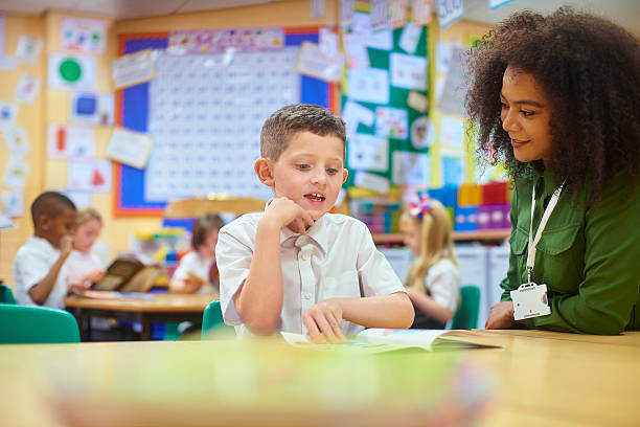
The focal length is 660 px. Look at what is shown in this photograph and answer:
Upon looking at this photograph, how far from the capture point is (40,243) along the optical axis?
301 cm

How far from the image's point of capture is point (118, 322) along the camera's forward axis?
379 centimetres

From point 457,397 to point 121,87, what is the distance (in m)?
5.75

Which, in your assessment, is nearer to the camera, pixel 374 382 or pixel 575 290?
pixel 374 382

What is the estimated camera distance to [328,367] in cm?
67

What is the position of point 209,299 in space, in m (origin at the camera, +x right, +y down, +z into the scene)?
(-0.50, 0.39, 2.96)

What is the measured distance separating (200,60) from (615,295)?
5.07 m

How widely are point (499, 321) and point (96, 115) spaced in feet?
16.6

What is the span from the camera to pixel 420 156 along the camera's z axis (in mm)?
5652

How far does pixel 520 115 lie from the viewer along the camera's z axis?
126 cm

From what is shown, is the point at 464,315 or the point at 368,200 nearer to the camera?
the point at 464,315

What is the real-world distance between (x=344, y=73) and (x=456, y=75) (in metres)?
0.93

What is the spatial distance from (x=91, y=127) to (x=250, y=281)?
16.8ft

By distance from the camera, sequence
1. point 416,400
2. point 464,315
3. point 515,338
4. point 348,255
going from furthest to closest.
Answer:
point 464,315 > point 348,255 > point 515,338 > point 416,400

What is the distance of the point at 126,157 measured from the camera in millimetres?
5754

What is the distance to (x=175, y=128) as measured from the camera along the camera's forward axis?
5.77 metres

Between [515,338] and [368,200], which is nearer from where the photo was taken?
[515,338]

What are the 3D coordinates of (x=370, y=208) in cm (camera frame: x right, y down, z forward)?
(40, -4, 522)

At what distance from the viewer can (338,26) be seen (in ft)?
18.1

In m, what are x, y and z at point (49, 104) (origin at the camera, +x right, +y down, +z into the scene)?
(-2.33, -0.94, 5.66)

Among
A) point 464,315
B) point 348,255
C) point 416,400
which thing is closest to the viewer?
point 416,400

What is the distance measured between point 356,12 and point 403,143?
115cm

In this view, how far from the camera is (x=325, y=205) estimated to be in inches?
47.6
